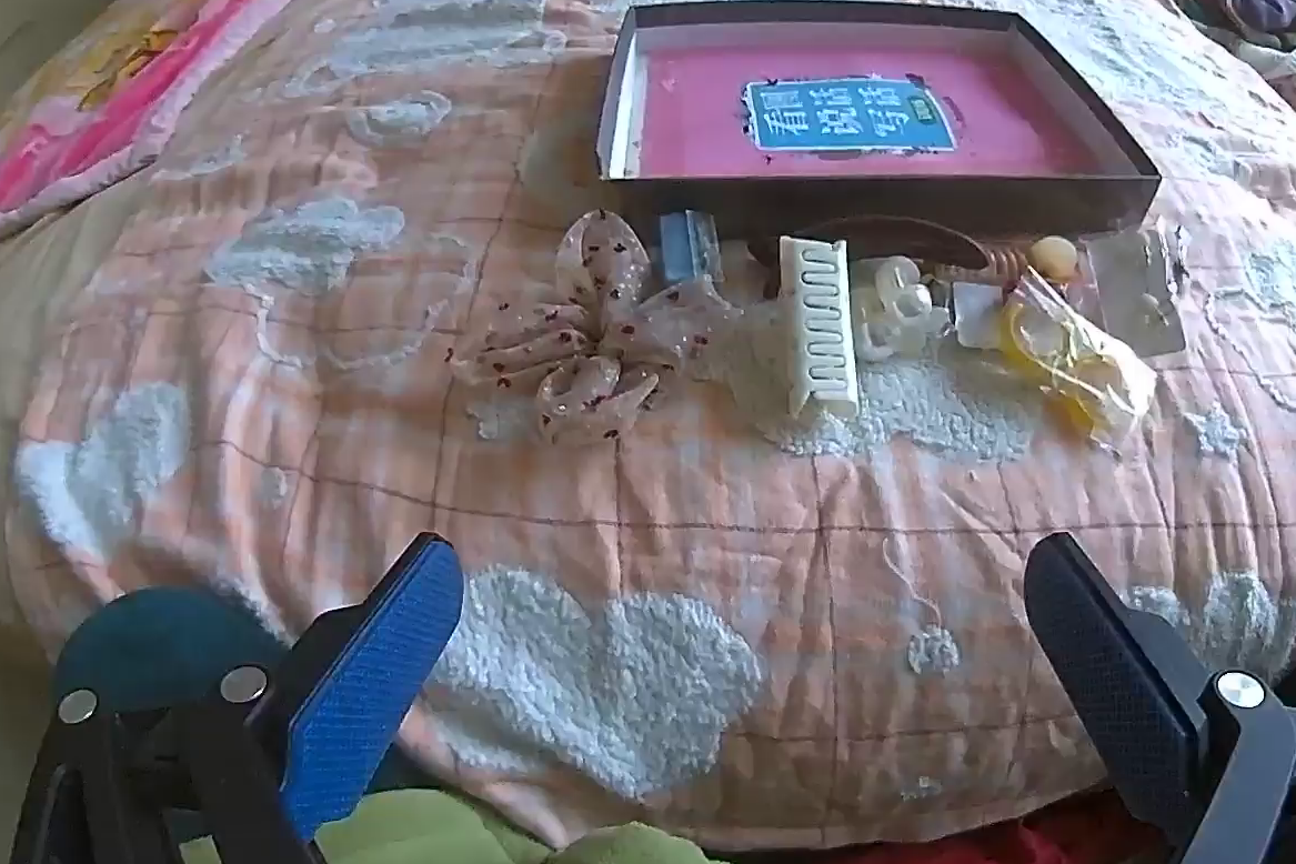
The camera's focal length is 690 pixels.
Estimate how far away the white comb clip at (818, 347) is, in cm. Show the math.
Real size ≈ 6.9 cm
Edges: (809, 240), (824, 408)
Size in the image = sqrt((824 - 809)^2 + (408 - 240)^2) = 169 px
Depth = focal length * real size / size in the image = 690 * 6.9 / 169 = 28.2 cm
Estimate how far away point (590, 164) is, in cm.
37.4
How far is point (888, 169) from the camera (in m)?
0.371
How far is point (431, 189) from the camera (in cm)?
36.2
